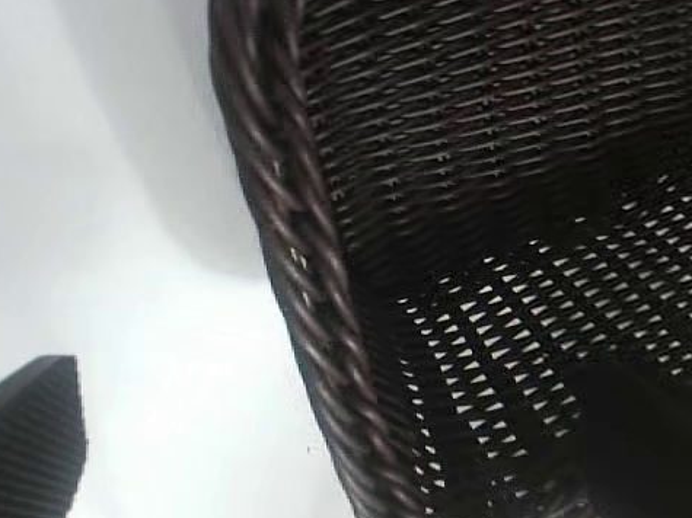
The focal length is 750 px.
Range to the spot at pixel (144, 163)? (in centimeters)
25.0 cm from the camera.
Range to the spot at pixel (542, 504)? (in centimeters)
23.0 cm from the camera.
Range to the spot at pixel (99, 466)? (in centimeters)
29.1 cm from the camera.
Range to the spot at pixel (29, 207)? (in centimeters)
24.1 cm from the camera.
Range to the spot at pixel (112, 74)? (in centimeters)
23.6 cm from the camera.
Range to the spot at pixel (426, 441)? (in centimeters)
24.6 cm from the camera.
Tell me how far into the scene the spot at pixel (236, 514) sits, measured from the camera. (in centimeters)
The depth is 32.7 cm.
